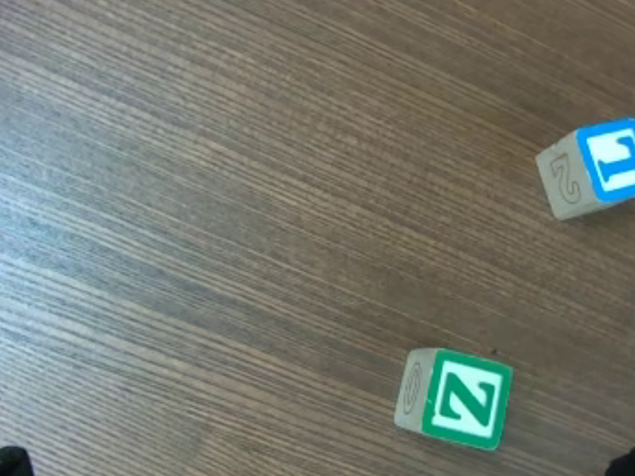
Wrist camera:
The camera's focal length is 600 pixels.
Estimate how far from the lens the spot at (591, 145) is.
23.8 cm.

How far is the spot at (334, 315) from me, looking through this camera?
23.7 cm.

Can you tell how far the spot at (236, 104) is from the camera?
25.1 cm.

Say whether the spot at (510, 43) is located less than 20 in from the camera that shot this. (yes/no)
Yes.

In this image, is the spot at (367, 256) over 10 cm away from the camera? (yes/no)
Yes.

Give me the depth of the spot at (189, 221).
23.6 cm.

